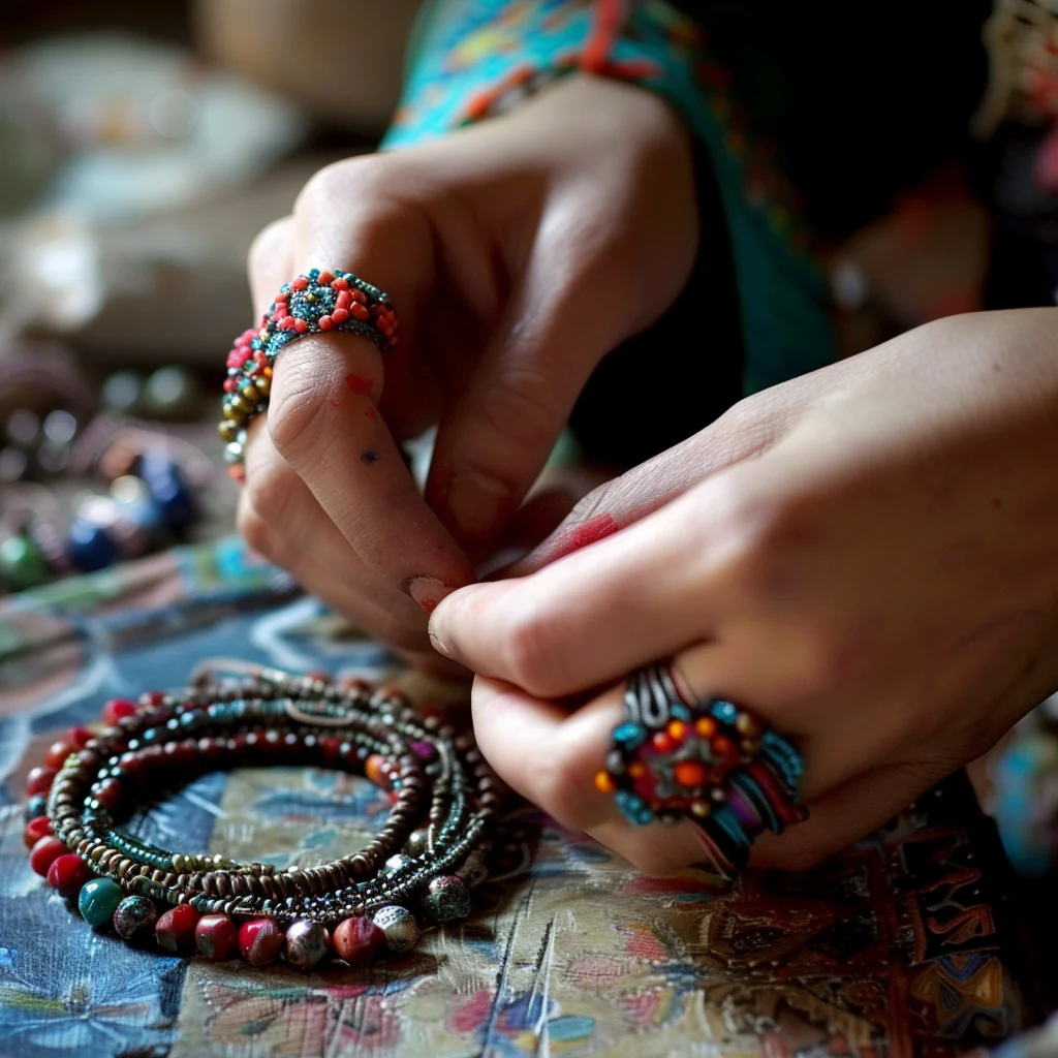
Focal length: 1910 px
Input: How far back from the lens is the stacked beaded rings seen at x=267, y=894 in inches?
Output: 12.3 in
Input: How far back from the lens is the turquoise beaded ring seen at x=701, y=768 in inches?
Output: 10.7 in
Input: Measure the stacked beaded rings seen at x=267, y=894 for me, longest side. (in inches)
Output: 3.1 in
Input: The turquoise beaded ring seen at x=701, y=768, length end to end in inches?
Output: 1.1 in
